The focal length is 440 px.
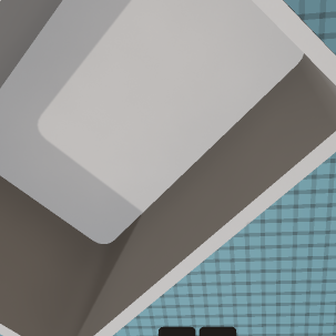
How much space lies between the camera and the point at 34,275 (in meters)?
0.23

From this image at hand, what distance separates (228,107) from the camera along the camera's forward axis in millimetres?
225

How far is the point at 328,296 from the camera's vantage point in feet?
0.92

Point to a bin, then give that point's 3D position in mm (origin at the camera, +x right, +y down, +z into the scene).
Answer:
(110, 138), at (-31, -16, 241)

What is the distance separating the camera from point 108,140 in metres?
0.24

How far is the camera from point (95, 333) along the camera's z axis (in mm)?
196

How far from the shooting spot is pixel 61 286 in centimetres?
23.5

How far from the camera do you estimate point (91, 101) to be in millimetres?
232

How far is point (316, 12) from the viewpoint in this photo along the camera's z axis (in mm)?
202

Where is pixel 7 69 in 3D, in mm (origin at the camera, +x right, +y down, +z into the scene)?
(-76, -47, 214)

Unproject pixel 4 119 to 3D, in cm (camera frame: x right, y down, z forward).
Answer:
(-8.8, -2.6, 24.3)
